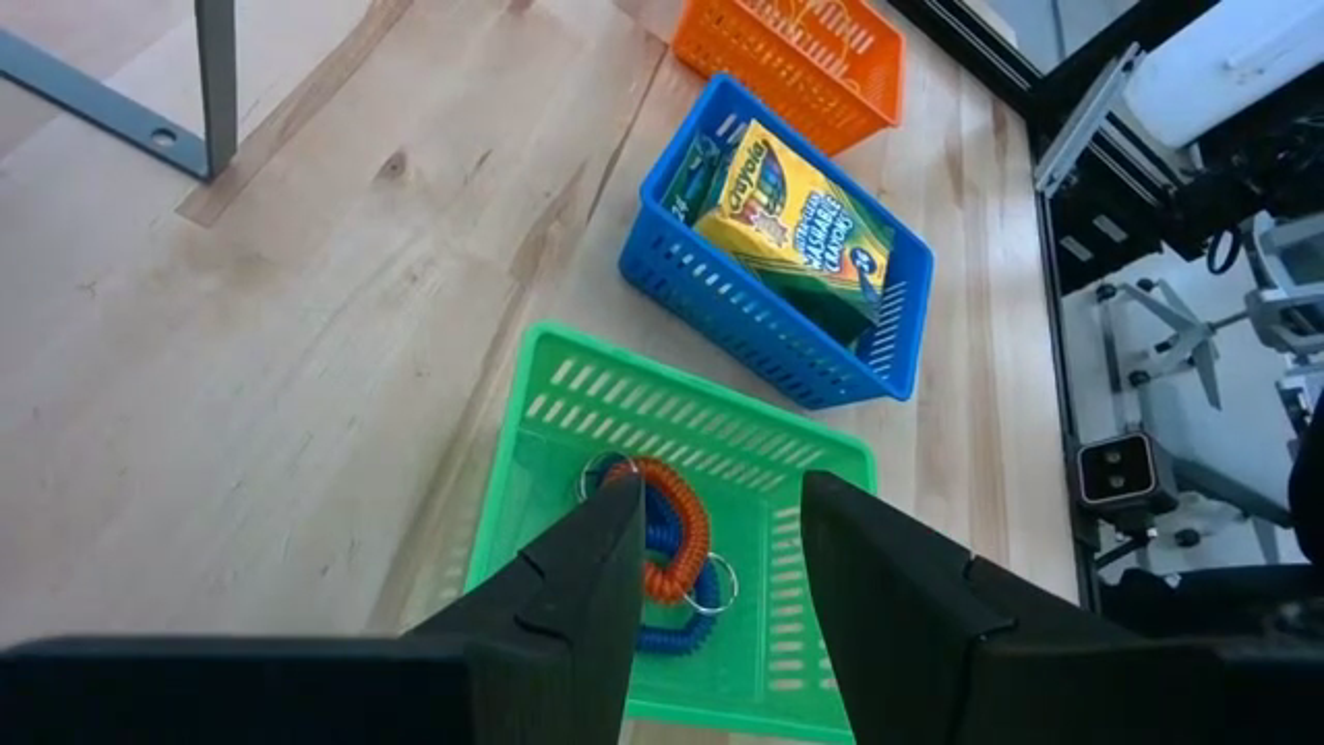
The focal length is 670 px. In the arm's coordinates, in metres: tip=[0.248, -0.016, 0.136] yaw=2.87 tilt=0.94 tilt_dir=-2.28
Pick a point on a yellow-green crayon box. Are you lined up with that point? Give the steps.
Yellow-green crayon box: pixel (797, 212)
Where the gripper would land, going straight down: (475, 611)
Gap right in the picture ≈ 0.119 m
Gap up in the picture ≈ 0.187 m
Picture right, in the arm's axes = (cos(yaw), sin(yaw)) = (cos(2.87), sin(2.87)) = (-0.963, 0.268)
Picture up, in the arm's axes = (-sin(yaw), cos(yaw)) = (-0.268, -0.963)
Move = gap right · picture right + gap up · picture up = 0.119 · (-0.963, 0.268) + 0.187 · (-0.268, -0.963) = (-0.165, -0.148) m
Goal = tip + move = (0.248, -0.016) + (-0.165, -0.148) = (0.083, -0.164) m
Distance to move = √((-0.165)² + (-0.148)²) = 0.222 m
Lined up (within 0.02 m)? 0.222 ≥ 0.02, so no
